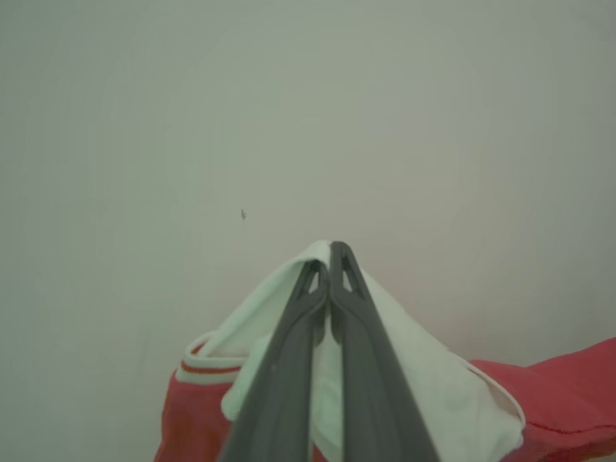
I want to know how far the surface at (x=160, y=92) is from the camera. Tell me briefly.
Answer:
The camera is separated from the surface at (x=160, y=92) by 0.271 metres.
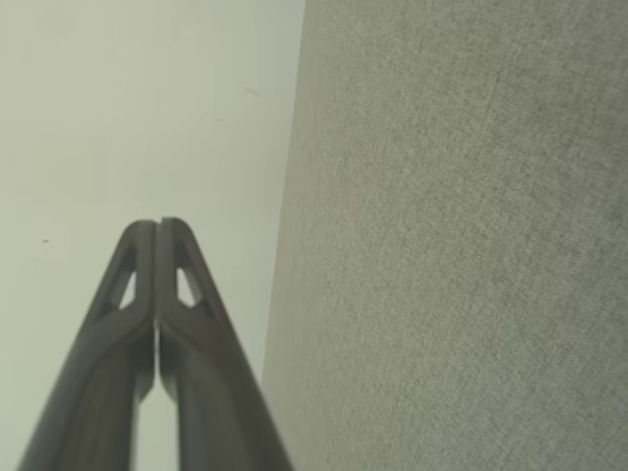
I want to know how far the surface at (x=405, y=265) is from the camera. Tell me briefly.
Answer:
The camera is separated from the surface at (x=405, y=265) by 0.259 metres.
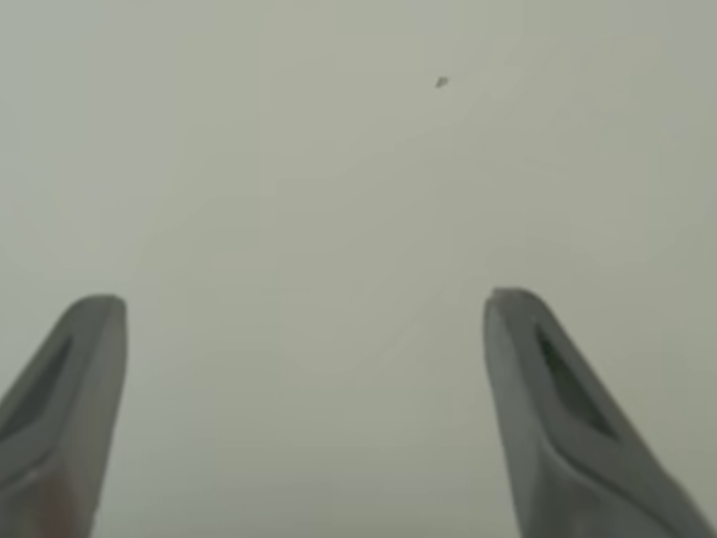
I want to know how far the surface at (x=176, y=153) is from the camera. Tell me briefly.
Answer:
The camera is separated from the surface at (x=176, y=153) by 0.462 metres.
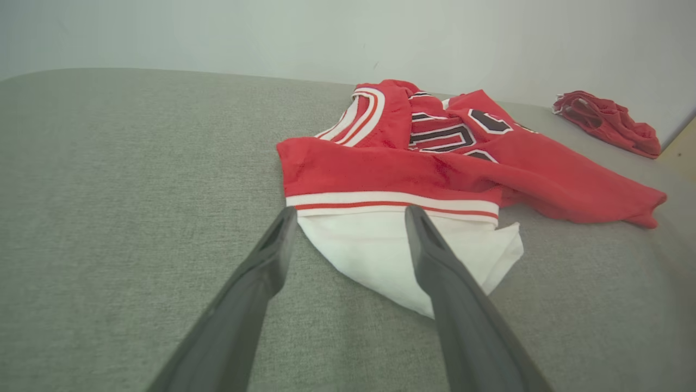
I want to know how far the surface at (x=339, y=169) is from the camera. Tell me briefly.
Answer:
The camera is separated from the surface at (x=339, y=169) by 0.200 metres.
